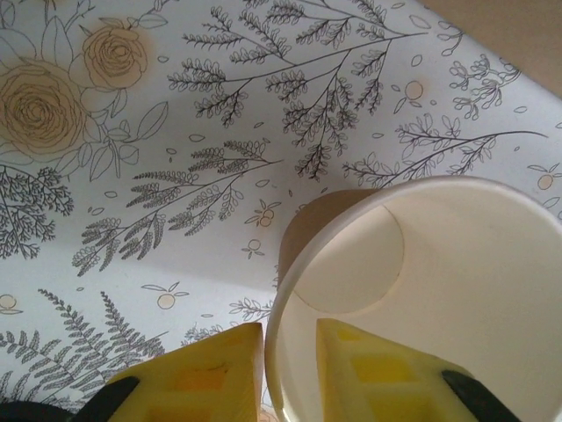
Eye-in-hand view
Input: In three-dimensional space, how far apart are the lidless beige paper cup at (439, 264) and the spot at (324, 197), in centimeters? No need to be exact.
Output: approx. 6 cm
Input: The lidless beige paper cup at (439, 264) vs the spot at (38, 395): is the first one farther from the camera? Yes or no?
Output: no
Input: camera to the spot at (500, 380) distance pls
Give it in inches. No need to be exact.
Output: approx. 4 in
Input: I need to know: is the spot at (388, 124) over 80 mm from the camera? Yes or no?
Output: yes
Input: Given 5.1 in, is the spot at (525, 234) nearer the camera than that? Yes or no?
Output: yes
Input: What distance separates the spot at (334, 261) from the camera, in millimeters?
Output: approx. 172 mm
